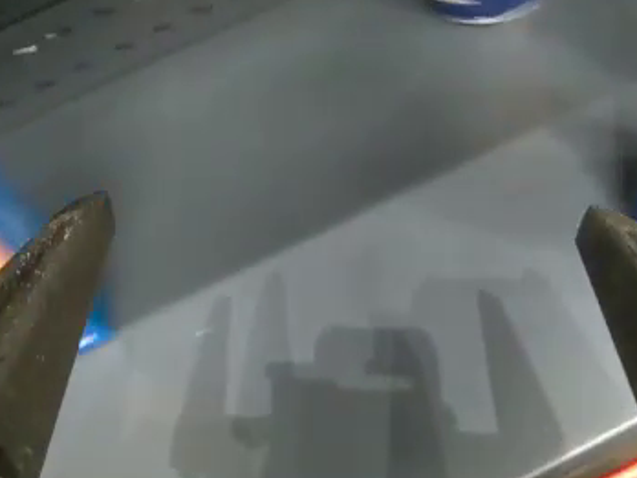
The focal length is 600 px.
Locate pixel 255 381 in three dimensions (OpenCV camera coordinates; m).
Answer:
(-0.025, 0.057, 0.240)

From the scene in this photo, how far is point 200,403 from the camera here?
0.782 ft

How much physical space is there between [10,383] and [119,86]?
0.298 m

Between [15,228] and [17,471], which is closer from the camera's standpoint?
[17,471]

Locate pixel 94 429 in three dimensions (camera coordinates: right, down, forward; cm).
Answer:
(-9.0, 7.7, 24.0)

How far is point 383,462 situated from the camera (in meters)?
0.215

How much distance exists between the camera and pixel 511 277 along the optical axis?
24.7 cm

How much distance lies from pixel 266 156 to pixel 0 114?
160 mm

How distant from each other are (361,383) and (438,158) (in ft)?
0.372

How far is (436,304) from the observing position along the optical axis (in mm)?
245

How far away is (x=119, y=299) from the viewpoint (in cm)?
27.2

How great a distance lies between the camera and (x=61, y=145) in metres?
0.332

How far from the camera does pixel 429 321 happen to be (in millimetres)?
242

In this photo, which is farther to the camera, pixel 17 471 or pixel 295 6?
pixel 295 6

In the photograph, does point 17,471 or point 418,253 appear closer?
point 17,471

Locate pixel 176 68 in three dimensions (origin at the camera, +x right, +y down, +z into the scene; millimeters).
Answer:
(-82, -97, 350)

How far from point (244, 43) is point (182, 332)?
0.181 meters

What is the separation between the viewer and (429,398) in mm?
225

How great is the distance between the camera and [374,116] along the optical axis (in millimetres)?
306

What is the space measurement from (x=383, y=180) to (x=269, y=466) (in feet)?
0.444

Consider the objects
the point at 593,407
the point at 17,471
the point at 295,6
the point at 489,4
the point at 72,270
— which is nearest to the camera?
the point at 17,471

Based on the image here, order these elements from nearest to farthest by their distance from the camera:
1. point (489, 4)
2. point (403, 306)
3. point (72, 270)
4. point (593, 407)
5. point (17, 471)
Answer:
point (17, 471) → point (72, 270) → point (593, 407) → point (403, 306) → point (489, 4)
